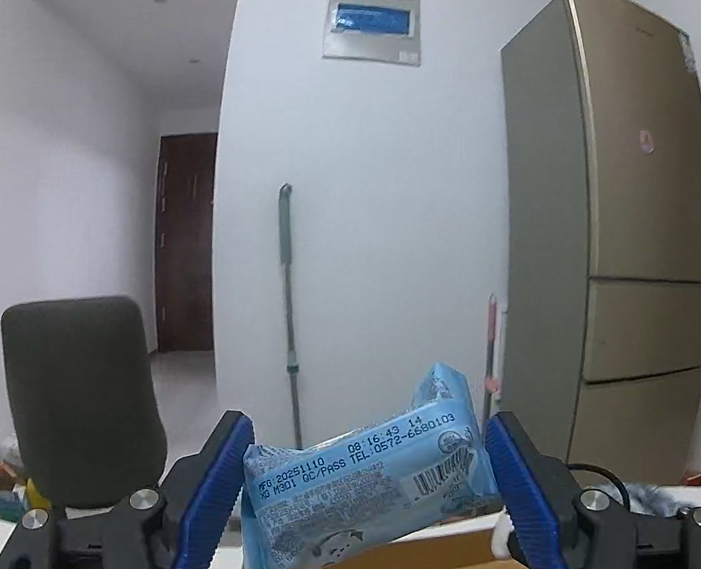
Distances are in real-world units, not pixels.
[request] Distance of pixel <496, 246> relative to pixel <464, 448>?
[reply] 131.9 centimetres
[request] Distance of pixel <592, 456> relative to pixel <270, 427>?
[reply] 98.4 centimetres
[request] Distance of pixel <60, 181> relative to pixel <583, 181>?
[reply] 266.3 centimetres
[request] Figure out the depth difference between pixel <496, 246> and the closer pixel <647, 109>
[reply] 51.7 centimetres
